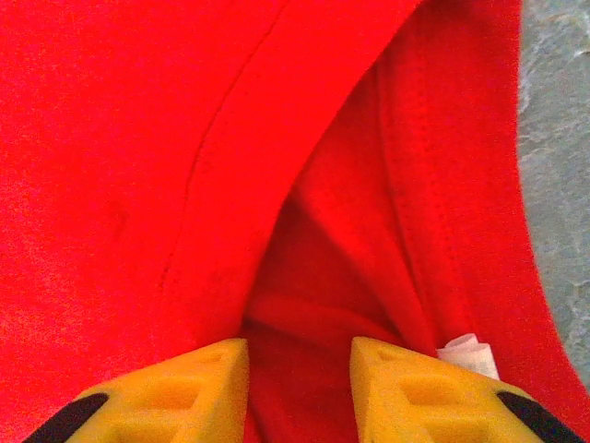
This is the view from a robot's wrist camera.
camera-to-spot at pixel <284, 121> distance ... 0.09 meters
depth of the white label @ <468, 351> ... 0.09 meters
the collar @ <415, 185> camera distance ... 0.09 meters
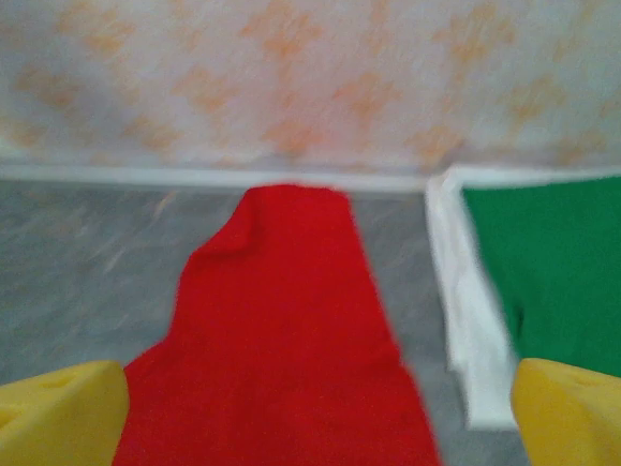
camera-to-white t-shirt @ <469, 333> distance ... 0.35 meters
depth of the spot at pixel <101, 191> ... 0.44 meters
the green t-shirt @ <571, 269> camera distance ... 0.34 meters
